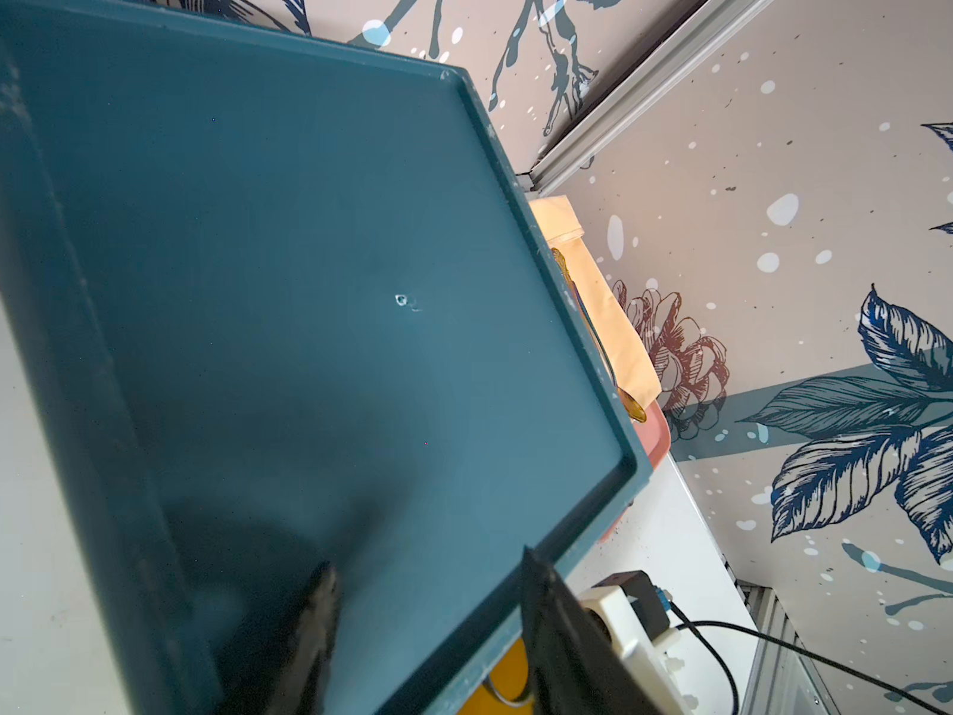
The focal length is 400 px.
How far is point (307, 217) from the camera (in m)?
0.125
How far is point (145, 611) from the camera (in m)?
0.077
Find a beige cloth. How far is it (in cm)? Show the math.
Pixel: (637, 378)
Opposite edges: (548, 197), (649, 405)
Span in pixels = sqrt((649 - 548)^2 + (405 - 197)^2) = 231 px
Actual span ≈ 32.1 cm
Distance = focal length * actual span / span in pixels = 400 * 32.1 / 231 = 55.6 cm
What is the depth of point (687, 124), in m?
0.535
